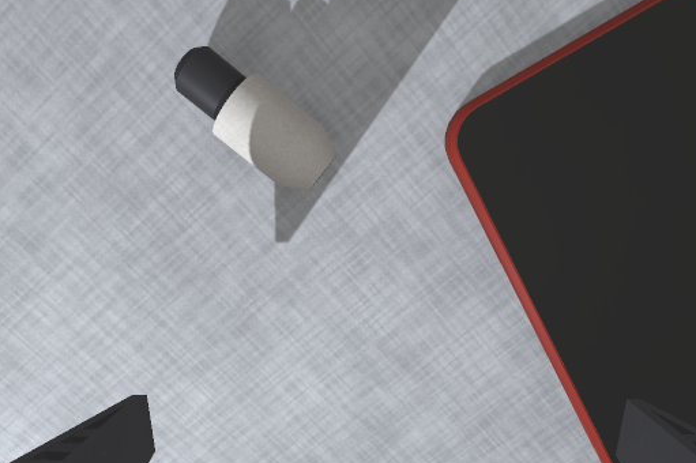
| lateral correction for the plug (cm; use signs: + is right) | -3 |
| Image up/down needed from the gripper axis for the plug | up |
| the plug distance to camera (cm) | 10 |
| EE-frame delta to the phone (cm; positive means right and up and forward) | 7, 4, 3 |
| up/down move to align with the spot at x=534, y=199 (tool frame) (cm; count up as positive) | 5 |
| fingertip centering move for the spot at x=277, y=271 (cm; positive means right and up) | -3, 3 |
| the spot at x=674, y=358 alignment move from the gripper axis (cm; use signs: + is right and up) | 8, 0 |
